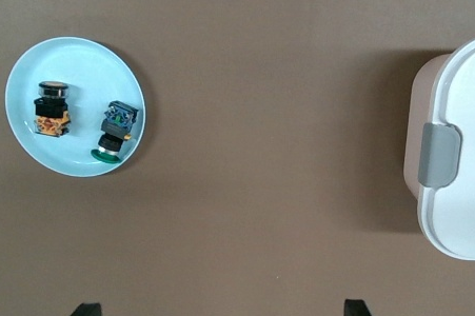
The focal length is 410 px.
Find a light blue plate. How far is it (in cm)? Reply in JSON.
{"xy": [97, 77], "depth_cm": 53.8}
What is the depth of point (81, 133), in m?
0.558
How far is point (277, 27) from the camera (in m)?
0.521
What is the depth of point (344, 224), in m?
0.588
